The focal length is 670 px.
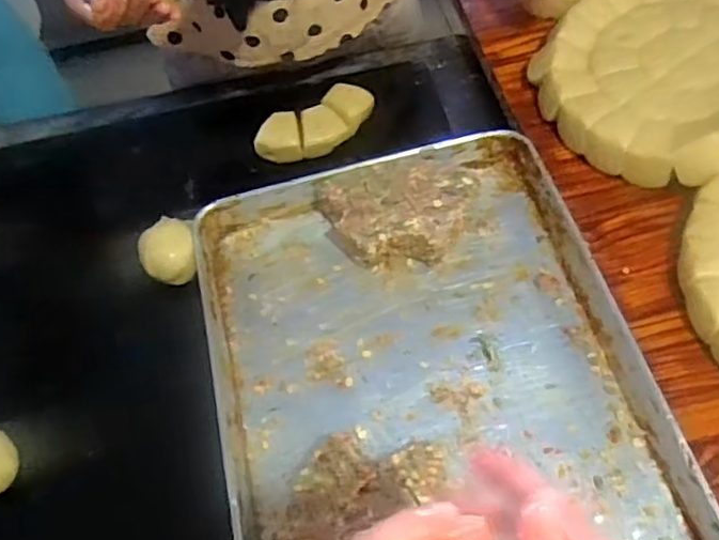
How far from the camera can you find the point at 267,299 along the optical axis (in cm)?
74.8

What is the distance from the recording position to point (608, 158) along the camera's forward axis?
2.430ft

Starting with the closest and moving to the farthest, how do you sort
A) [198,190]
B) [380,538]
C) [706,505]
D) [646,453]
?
[380,538]
[706,505]
[646,453]
[198,190]

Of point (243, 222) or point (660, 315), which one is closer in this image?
point (660, 315)

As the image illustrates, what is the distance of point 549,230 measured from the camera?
758mm

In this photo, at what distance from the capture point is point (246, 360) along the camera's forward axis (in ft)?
2.339

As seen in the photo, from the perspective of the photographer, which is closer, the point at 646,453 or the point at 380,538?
the point at 380,538

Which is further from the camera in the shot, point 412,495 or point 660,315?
point 660,315

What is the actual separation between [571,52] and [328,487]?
57.3cm

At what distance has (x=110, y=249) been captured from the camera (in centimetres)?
88.3

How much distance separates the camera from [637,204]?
2.437ft

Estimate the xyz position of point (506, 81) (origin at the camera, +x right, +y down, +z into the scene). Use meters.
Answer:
(0.187, -0.239, 0.847)

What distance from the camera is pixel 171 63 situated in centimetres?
97.7

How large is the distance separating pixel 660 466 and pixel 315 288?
1.276 ft

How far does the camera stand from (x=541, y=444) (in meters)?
0.644

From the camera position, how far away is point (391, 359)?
70.3 cm

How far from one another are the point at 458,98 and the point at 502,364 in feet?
1.335

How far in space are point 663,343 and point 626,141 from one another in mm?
223

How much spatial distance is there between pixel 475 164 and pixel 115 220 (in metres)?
0.478

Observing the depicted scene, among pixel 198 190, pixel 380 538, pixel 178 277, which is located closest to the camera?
pixel 380 538

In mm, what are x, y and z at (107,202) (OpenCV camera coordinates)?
(-336, -90, 889)

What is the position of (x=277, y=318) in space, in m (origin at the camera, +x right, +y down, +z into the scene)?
(-0.091, 0.053, 0.737)
